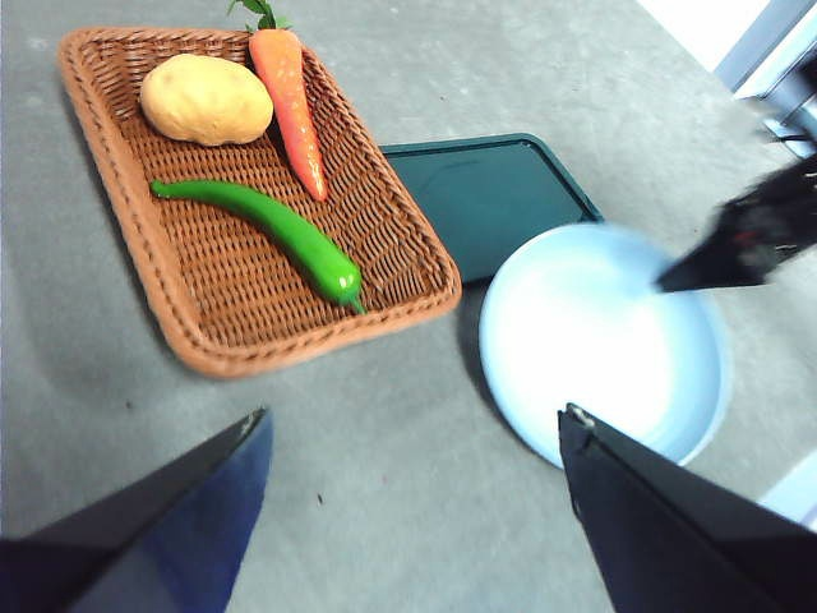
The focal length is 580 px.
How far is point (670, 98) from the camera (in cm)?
85.3
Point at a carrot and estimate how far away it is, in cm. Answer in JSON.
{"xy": [291, 93], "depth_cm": 45.4}
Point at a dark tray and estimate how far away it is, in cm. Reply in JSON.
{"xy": [488, 197], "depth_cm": 56.4}
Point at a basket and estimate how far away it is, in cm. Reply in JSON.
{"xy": [142, 273], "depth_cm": 31.9}
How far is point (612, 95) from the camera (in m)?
0.791
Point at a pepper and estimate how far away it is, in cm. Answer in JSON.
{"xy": [269, 229], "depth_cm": 41.4}
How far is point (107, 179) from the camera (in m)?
0.346
